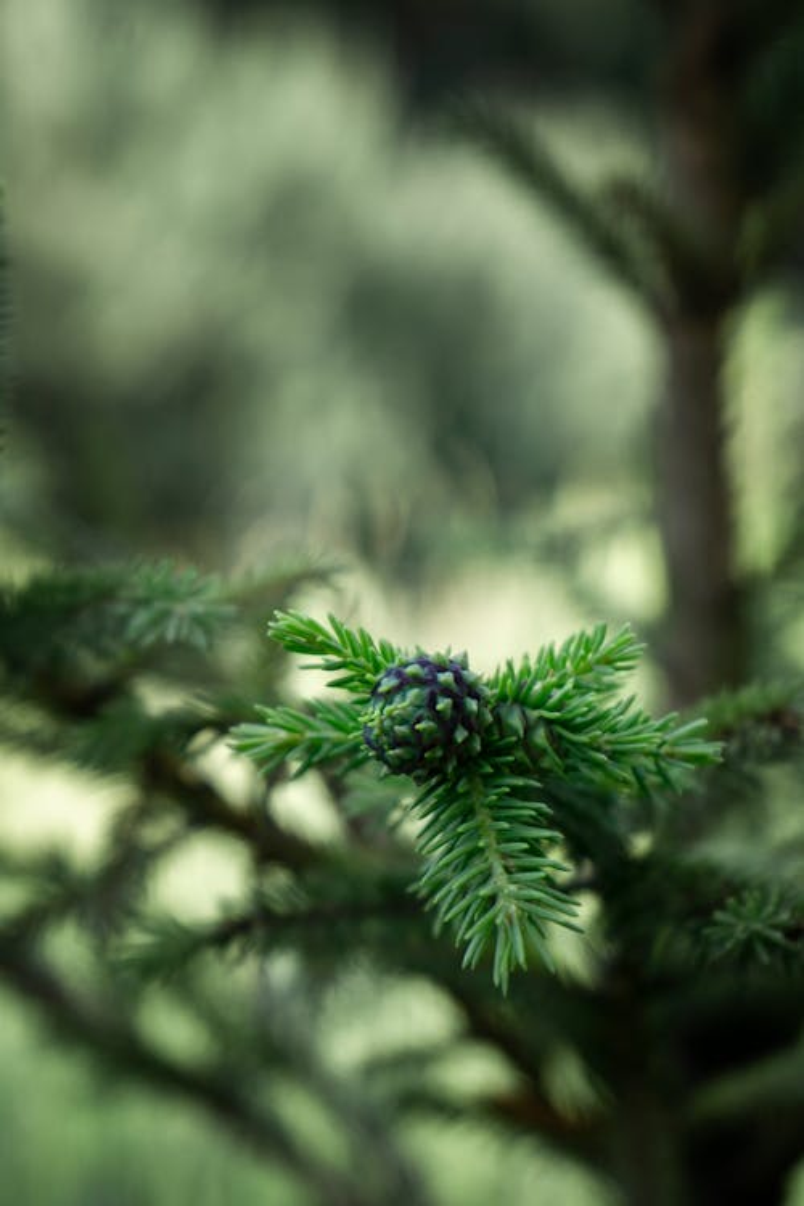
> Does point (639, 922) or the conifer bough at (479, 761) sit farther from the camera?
point (639, 922)
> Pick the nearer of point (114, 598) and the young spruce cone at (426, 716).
the young spruce cone at (426, 716)
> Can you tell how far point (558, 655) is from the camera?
39.2 centimetres
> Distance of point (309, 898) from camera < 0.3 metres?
no
